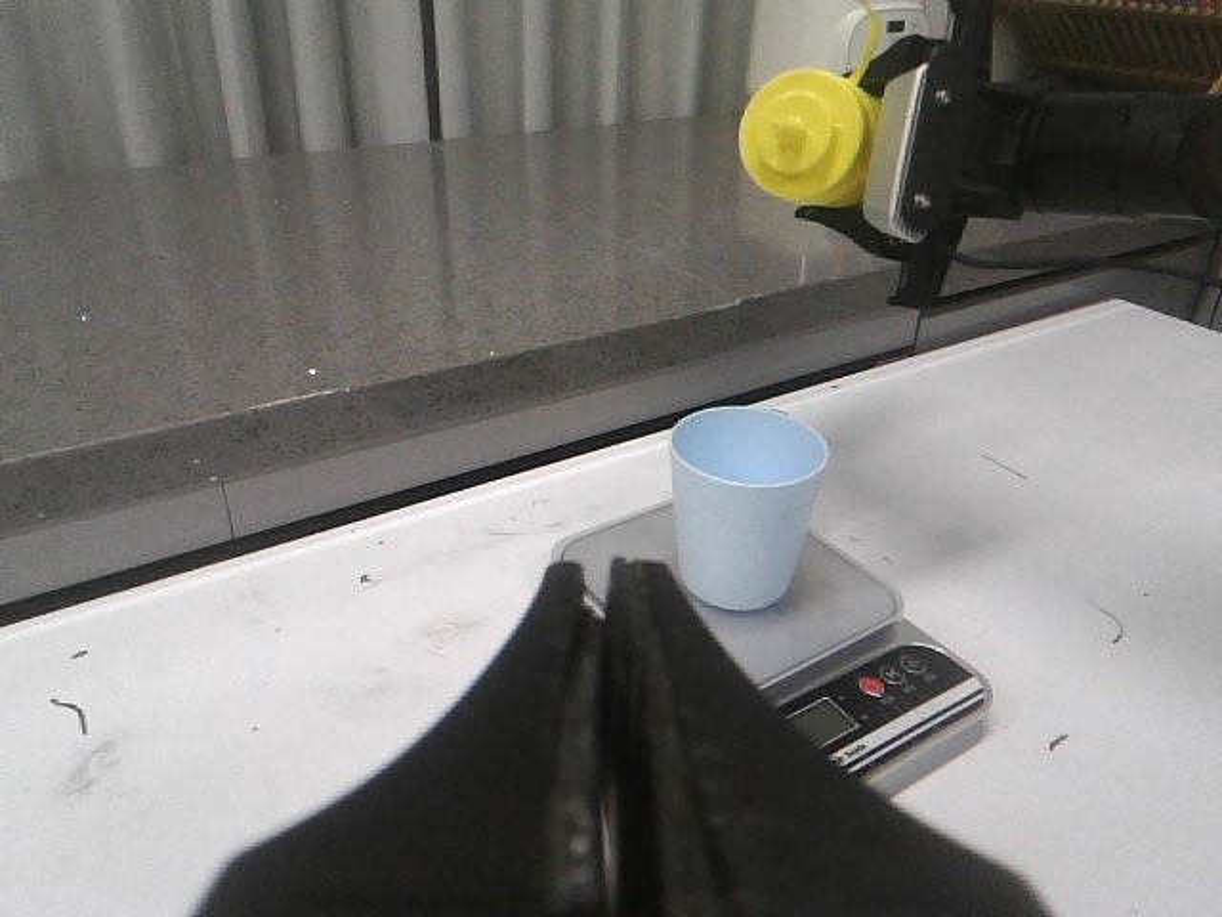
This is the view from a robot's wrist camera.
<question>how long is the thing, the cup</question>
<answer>101 mm.</answer>
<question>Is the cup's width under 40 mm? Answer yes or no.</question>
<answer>No.</answer>
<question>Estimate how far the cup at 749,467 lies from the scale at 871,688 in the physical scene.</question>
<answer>121 mm.</answer>
